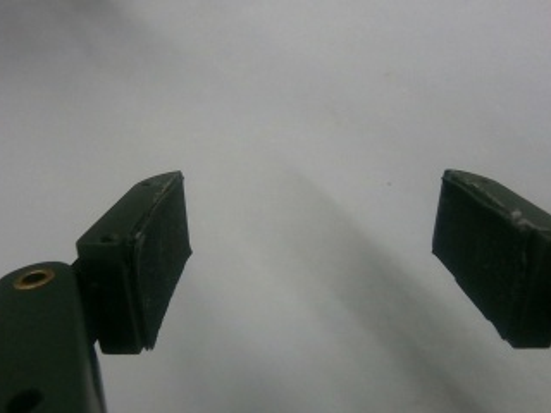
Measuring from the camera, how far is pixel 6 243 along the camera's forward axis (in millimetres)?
188

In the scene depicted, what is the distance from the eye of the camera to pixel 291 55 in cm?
19.9

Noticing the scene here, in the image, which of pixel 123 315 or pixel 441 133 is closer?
pixel 123 315

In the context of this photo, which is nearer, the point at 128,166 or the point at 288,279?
the point at 288,279

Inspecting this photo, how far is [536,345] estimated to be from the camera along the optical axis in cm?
7.4

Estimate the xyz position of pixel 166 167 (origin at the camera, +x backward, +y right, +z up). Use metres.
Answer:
(-0.185, -0.053, 0.019)

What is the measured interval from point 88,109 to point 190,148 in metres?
0.079

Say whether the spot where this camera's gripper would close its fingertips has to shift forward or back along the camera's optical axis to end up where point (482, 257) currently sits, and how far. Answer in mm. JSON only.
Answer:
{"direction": "back", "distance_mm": 31}

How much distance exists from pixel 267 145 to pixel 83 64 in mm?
149

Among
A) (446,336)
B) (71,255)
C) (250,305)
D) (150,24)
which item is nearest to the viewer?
(446,336)

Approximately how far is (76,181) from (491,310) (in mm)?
192

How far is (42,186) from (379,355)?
18.5 cm

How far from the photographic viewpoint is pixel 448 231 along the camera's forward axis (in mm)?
94

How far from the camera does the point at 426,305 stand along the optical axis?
5.04 inches

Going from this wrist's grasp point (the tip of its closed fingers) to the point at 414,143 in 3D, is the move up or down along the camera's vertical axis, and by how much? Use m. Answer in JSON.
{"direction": "up", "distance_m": 0.033}

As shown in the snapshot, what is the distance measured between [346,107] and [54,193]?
15.4cm

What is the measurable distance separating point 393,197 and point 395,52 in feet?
0.267

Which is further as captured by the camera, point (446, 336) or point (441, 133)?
point (441, 133)

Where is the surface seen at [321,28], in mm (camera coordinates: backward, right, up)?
(-204, 25, 98)

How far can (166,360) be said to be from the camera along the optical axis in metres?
0.141

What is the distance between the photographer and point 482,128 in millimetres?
154

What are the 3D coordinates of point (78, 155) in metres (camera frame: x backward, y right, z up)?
(-0.204, -0.106, 0.027)

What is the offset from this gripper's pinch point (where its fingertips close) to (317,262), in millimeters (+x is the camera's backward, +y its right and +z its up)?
(-33, 5, -15)

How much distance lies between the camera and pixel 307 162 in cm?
16.7

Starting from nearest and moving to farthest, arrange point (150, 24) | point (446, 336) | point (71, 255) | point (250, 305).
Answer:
point (446, 336), point (250, 305), point (71, 255), point (150, 24)

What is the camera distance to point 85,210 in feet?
0.605

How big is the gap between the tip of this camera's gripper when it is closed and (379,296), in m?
0.042
